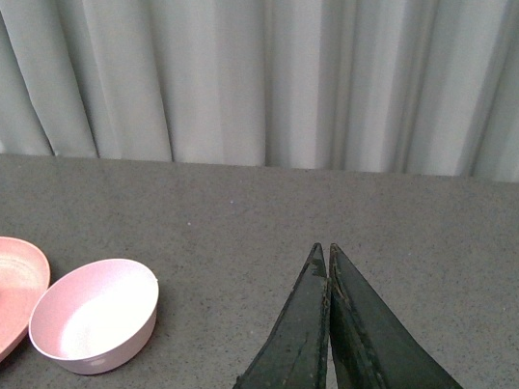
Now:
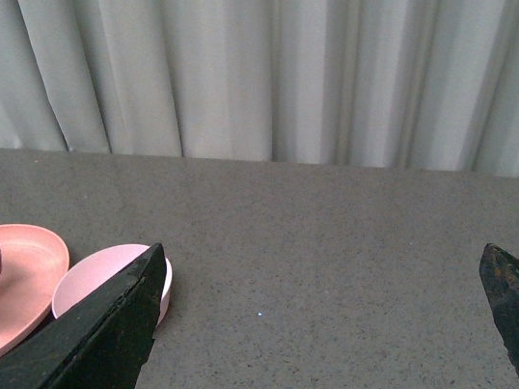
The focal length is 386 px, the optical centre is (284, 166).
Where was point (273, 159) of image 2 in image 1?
[266, 164]
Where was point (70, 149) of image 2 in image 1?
[56, 153]
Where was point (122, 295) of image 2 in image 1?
on the gripper
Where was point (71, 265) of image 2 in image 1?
[53, 282]
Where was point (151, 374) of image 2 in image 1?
out of view
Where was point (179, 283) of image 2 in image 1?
[167, 299]
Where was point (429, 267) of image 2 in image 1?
[429, 280]
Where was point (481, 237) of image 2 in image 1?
[482, 247]
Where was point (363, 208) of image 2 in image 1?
[359, 215]
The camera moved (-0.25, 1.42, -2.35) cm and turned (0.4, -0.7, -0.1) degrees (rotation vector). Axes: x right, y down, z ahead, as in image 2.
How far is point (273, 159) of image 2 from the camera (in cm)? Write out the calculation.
Match in image 1: (266, 164)
Lens distortion: small
Without the rotation = (266, 164) rotated by (-0.4, 0.7, 0.1) degrees = (271, 167)
Parallax in y = 167 - 159 = 8 px, too small to triangulate
Depth ≈ 76.4 cm
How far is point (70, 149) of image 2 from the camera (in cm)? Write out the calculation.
Match in image 1: (56, 153)
Lens distortion: small
Without the rotation = (56, 153) rotated by (-0.4, 0.7, 0.1) degrees = (62, 155)
Parallax in x = 62 - 70 = -8 px, too small to triangulate
Depth ≈ 75.4 cm
